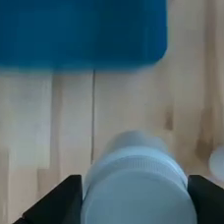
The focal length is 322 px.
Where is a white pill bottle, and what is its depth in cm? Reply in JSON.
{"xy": [136, 216], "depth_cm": 9.4}
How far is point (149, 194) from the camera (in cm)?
9.4
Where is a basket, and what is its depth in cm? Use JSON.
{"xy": [60, 13], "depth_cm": 34.6}
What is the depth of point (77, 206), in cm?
9.0
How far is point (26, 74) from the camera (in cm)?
34.5
